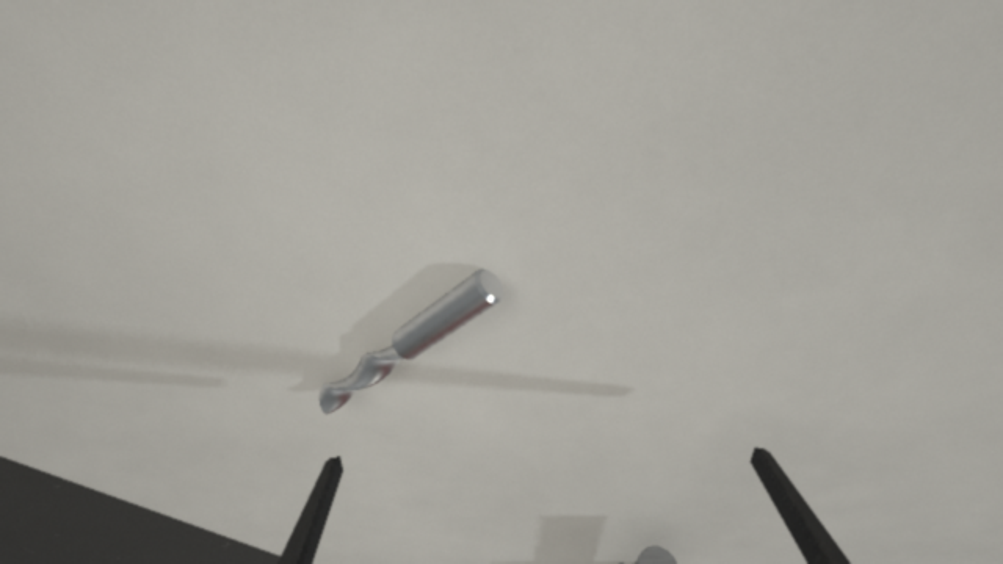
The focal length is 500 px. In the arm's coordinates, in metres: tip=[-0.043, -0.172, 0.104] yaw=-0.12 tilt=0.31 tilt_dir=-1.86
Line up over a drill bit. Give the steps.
Drill bit: at (419, 336)
Going straight down, the gripper lands at: (545, 384)
Gap right in the image ≈ -0.030 m
Gap up in the image ≈ 0.031 m
Image right, in the arm's axes = (cos(yaw), sin(yaw)) = (cos(-0.12), sin(-0.12)) = (0.993, -0.120)
Image up, in the arm's axes = (-sin(yaw), cos(yaw)) = (0.120, 0.993)
Move = gap right · image right + gap up · image up = -0.030 · (0.993, -0.120) + 0.031 · (0.120, 0.993) = (-0.026, 0.034) m
Goal = tip + move = (-0.043, -0.172) + (-0.026, 0.034) = (-0.069, -0.138) m
Distance to move = √((-0.026)² + 0.034²) = 0.043 m
Lined up to begin with (within 0.02 m)? 0.043 ≥ 0.02, so no
